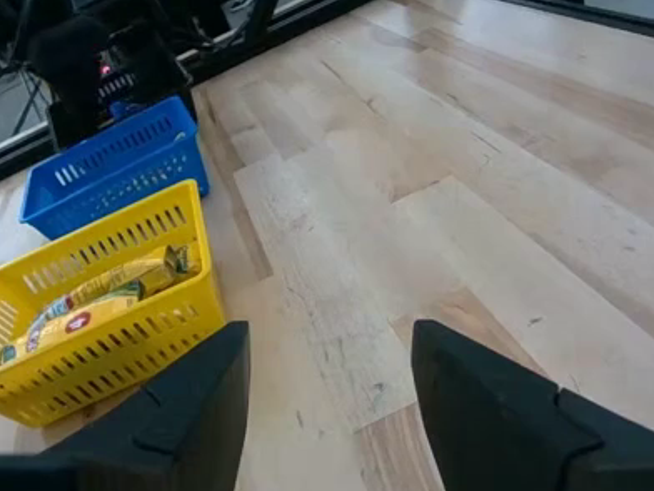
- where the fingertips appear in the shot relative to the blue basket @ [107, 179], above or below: Below.
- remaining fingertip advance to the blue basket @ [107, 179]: 307 millimetres.
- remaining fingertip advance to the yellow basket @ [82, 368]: 150 millimetres.
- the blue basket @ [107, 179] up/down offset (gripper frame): 38 millimetres down.
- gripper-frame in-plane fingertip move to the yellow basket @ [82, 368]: 119 millimetres left and 104 millimetres down.
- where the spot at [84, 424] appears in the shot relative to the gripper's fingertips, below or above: Below.
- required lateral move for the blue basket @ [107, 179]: Left.
